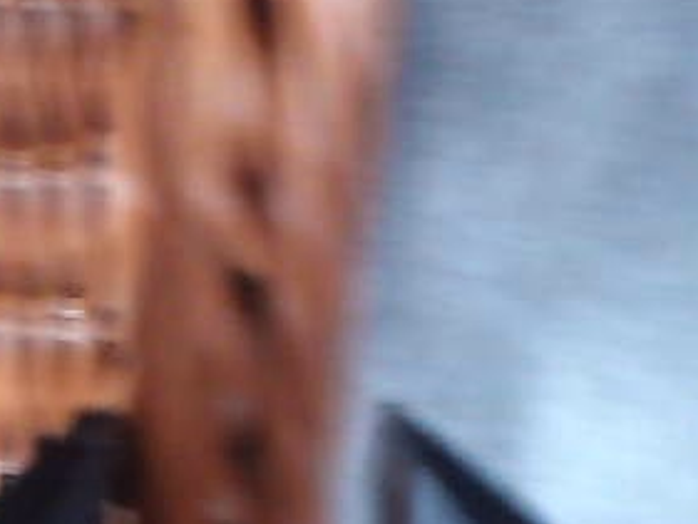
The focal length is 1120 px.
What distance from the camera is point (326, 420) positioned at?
0.108 m

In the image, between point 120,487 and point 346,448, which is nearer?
point 120,487

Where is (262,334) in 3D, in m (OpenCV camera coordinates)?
(-0.008, 0.007, 0.103)

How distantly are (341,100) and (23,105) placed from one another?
0.167 feet

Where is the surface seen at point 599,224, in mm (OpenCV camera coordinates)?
(32, -5, 146)

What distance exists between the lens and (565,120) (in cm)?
14.2

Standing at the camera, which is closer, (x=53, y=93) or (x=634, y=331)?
(x=53, y=93)

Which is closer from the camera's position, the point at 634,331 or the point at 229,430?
the point at 229,430

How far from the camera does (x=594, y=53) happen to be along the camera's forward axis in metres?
0.139

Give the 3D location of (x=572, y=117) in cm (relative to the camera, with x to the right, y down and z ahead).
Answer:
(2.8, -1.8, 14.2)

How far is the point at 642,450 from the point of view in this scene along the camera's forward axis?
15.5cm

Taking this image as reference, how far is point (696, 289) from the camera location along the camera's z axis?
14.8cm

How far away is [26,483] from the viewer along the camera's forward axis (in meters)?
0.105

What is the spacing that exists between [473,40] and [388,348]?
43 millimetres

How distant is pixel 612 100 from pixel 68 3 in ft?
0.220

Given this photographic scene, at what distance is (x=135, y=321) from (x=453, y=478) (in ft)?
0.123

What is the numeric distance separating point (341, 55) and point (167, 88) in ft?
0.065

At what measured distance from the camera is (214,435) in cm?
10.6

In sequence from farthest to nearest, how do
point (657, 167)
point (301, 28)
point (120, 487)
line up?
point (657, 167), point (120, 487), point (301, 28)

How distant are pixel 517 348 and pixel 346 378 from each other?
0.024 meters

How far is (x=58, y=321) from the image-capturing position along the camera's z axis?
13.8 cm

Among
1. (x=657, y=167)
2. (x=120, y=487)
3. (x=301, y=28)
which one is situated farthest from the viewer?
(x=657, y=167)

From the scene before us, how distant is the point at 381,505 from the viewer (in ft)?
0.421
